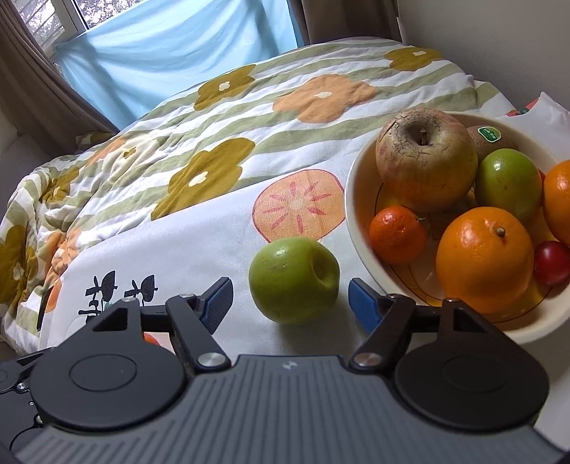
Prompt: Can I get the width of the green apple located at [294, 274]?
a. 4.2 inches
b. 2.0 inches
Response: b

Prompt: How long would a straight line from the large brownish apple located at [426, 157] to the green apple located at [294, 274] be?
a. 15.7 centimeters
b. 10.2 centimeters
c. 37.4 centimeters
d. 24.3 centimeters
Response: b

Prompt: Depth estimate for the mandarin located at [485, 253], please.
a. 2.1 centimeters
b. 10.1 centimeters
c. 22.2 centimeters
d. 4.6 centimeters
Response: b

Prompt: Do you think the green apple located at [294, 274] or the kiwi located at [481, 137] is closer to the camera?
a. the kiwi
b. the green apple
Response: b

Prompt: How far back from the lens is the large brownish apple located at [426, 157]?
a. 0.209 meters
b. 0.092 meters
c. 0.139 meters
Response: c

